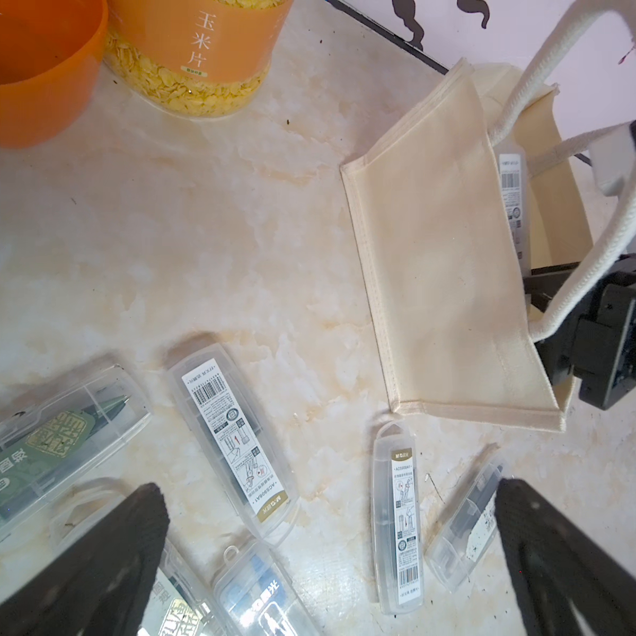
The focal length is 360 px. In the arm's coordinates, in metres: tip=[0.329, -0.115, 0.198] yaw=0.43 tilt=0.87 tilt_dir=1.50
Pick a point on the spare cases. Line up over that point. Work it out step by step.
Spare cases: pixel (234, 441)
Spot straight below the gripper: (201, 446)
Gap right in the image ≈ 0.020 m
Gap up in the image ≈ 0.003 m
Image right, in the arm's axes = (cos(yaw), sin(yaw)) = (cos(0.43), sin(0.43)) = (0.909, 0.417)
Image up, in the arm's axes = (-sin(yaw), cos(yaw)) = (-0.417, 0.909)
Move = gap right · image right + gap up · image up = 0.020 · (0.909, 0.417) + 0.003 · (-0.417, 0.909) = (0.017, 0.011) m
New position = tip + move = (0.329, -0.115) + (0.017, 0.011) = (0.346, -0.104) m
Length of the move = √(0.017² + 0.011²) = 0.02025 m
Already lined up (within 0.02 m)? 0.02025 ≥ 0.02, so no
